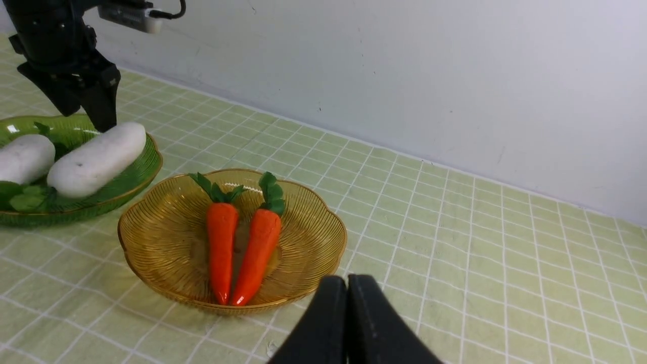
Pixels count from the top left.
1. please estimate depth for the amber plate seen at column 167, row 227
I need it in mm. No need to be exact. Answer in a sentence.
In this image, the depth of the amber plate seen at column 167, row 227 is roughly 549 mm.
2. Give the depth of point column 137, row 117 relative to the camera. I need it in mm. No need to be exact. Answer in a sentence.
Point column 137, row 117 sits 796 mm from the camera.
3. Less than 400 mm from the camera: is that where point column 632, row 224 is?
no
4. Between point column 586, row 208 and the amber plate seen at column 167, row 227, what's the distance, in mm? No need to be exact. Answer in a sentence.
A string stretched from point column 586, row 208 to the amber plate seen at column 167, row 227 would measure 707 mm.
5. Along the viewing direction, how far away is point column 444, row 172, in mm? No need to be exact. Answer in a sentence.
Point column 444, row 172 is at a depth of 840 mm.
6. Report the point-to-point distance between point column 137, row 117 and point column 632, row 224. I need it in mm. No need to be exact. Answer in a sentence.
The segment joining point column 137, row 117 and point column 632, row 224 has a length of 882 mm.
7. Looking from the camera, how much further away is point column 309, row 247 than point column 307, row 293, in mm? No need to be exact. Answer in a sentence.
In this image, point column 309, row 247 is behind point column 307, row 293 by roughly 98 mm.
